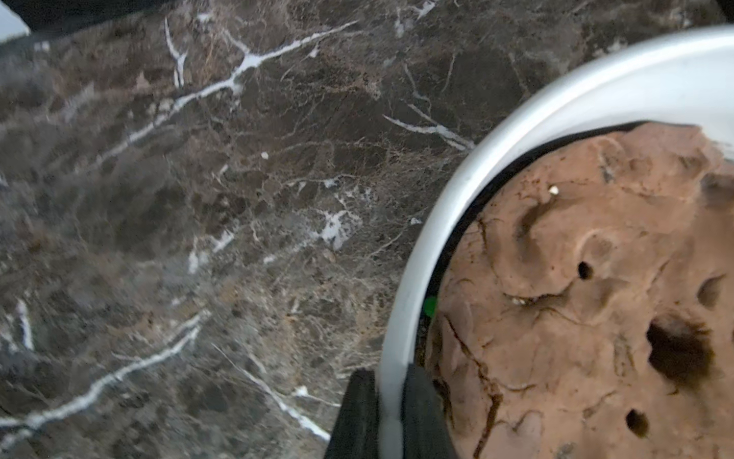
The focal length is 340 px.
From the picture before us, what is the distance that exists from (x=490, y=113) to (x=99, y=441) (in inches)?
14.86

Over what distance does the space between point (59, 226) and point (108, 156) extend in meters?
0.067

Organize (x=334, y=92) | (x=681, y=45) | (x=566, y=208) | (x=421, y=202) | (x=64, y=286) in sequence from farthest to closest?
1. (x=64, y=286)
2. (x=334, y=92)
3. (x=421, y=202)
4. (x=566, y=208)
5. (x=681, y=45)

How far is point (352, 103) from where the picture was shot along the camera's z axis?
0.931ft

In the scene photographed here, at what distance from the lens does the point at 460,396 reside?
4.34 inches

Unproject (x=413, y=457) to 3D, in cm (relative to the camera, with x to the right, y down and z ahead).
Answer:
(0.9, 4.1, 7.1)

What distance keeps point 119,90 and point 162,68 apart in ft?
0.144

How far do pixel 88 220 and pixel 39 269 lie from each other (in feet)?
0.175

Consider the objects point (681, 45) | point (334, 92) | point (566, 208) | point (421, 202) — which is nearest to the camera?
point (681, 45)

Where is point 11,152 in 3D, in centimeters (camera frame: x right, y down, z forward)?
(-32.7, -6.8, 33.7)

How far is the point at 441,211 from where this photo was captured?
0.089 meters

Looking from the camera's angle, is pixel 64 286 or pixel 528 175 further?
pixel 64 286

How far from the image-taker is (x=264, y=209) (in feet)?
0.939

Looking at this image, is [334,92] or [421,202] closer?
[421,202]

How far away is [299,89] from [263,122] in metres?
0.041

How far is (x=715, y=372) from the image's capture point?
0.104 meters

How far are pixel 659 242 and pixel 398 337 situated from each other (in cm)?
9.4

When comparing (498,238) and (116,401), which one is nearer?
(498,238)

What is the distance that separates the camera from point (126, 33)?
1.095 ft

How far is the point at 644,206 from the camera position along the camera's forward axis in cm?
10.8

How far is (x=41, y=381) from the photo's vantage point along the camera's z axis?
301mm

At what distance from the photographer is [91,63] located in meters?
0.336

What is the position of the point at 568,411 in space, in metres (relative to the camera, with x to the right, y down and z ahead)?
(0.062, 0.052, 0.107)
